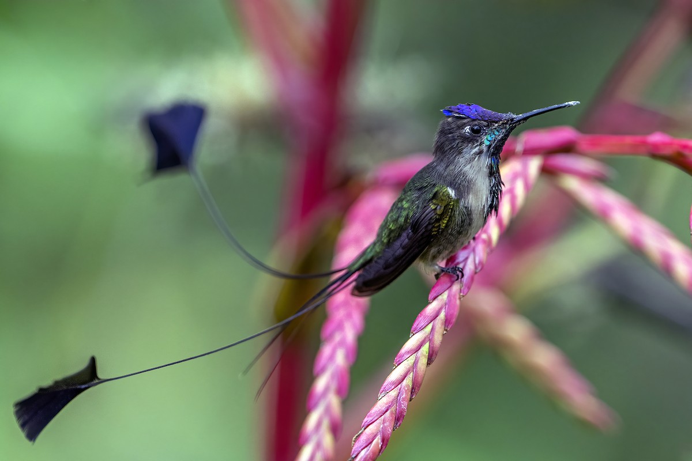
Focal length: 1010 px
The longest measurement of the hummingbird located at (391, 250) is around 6.1 in.
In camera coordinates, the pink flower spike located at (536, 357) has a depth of 12.1 in.
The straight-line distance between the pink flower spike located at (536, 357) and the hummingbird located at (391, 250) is 3.3 in.
